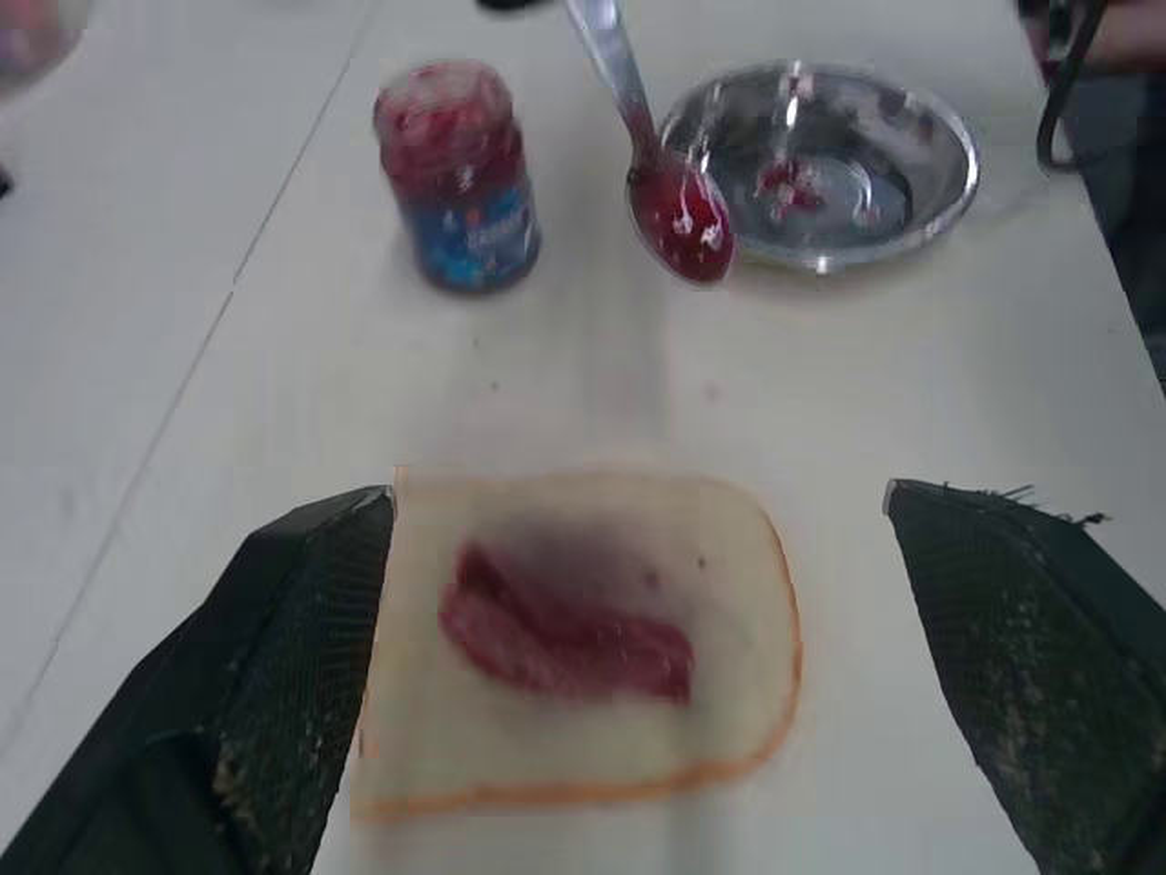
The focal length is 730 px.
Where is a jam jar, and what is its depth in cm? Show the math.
Location: (456, 177)
Edges: (428, 64), (489, 290)
Span in pixels = sqrt((489 - 428)^2 + (290 - 64)^2) = 234 px
True span: about 9.1 cm
Depth = focal length * true span / span in pixels = 730 * 9.1 / 234 = 28.4 cm
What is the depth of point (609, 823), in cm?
20.7
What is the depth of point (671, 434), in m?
0.274
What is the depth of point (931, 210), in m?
0.311
